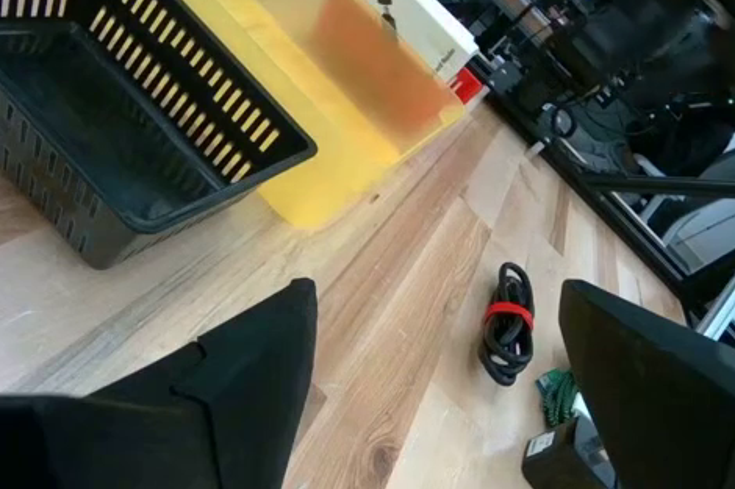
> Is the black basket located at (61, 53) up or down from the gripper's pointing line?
up
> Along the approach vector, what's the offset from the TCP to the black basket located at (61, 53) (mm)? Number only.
173
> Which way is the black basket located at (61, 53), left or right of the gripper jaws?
left
